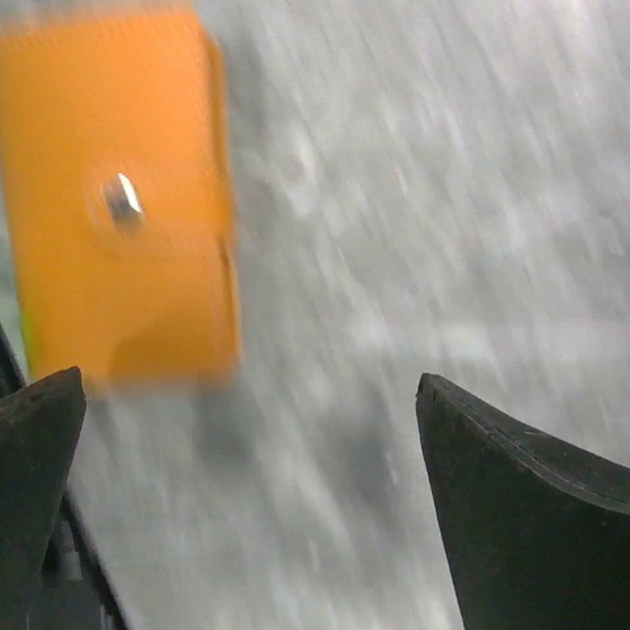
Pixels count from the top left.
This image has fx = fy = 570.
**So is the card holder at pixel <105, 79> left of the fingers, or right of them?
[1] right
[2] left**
2

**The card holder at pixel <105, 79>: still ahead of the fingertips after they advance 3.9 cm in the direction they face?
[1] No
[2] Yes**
2

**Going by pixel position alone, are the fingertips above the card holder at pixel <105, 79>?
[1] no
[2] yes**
1

